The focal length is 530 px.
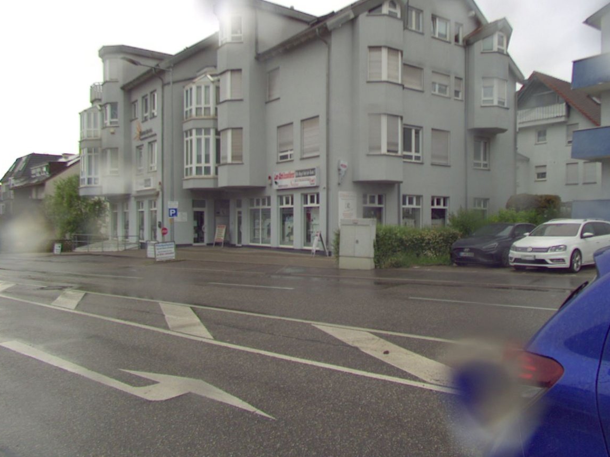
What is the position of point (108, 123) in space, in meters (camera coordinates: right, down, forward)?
(-12.21, -6.36, 33.24)

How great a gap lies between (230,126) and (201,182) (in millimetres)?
3405

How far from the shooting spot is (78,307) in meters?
10.2

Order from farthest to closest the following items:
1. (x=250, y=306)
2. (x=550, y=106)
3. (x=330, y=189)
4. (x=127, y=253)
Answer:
(x=550, y=106) > (x=127, y=253) > (x=330, y=189) > (x=250, y=306)

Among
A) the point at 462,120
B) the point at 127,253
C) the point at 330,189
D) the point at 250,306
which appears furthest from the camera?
the point at 127,253

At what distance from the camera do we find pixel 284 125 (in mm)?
24764

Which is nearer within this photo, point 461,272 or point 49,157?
point 461,272

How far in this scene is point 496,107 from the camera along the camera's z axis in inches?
1044

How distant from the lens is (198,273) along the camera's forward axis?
17.7 metres

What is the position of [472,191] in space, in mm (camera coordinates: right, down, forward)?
(8881, -1921, 27456)

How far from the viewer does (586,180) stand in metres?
36.3

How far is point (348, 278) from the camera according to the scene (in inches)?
576

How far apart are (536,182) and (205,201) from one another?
2505cm

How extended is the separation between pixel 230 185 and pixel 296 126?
14.6ft

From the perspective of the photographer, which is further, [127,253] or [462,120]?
[127,253]

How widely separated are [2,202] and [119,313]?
72668 mm

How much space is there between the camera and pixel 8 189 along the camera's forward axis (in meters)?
78.4

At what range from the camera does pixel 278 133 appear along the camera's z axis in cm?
2542

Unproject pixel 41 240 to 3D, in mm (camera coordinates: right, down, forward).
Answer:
(-22242, 958, 45475)

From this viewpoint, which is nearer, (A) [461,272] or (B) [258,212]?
(A) [461,272]

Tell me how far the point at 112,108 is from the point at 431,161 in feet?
67.4

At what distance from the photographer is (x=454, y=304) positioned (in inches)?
361

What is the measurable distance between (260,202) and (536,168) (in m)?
23.7
